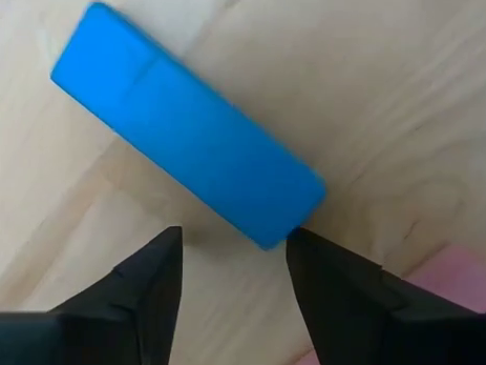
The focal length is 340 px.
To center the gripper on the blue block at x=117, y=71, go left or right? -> Left.
